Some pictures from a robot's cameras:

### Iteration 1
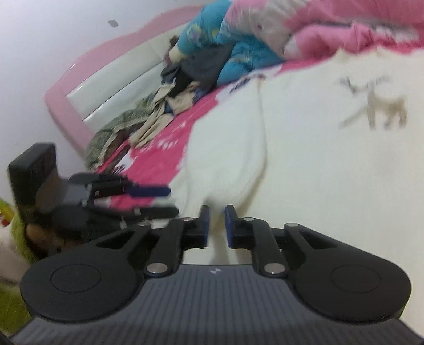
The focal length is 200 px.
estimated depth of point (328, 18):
34 centimeters
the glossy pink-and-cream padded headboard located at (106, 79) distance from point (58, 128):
40 centimeters
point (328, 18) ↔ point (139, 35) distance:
114 centimeters

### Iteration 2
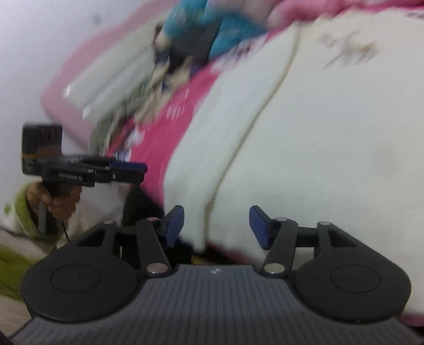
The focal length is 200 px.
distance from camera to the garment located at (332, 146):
14 centimeters
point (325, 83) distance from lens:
19 centimeters

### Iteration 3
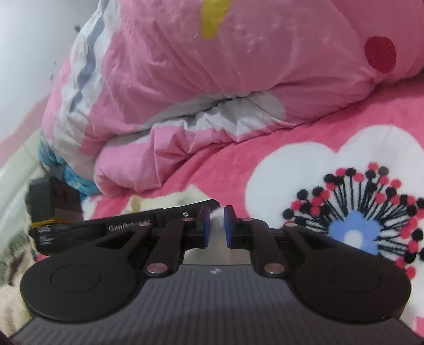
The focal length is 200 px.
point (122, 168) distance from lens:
33 centimeters

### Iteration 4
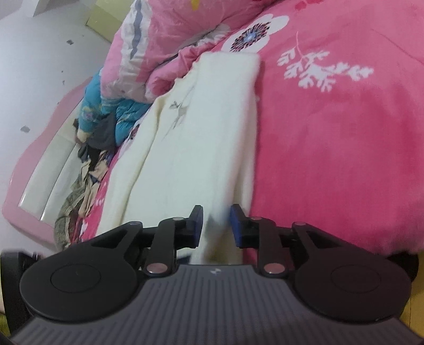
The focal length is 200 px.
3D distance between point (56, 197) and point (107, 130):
65 centimeters
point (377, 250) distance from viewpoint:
9 centimeters
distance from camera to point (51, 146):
107 centimeters
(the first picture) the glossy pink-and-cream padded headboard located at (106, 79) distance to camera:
93 centimeters

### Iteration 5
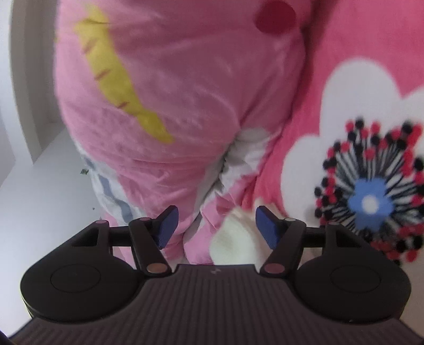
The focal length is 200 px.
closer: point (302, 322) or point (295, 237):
Point (302, 322)
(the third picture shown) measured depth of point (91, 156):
39 centimeters
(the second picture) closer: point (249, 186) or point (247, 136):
Point (249, 186)
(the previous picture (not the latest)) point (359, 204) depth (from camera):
11 centimeters
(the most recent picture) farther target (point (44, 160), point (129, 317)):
Point (44, 160)
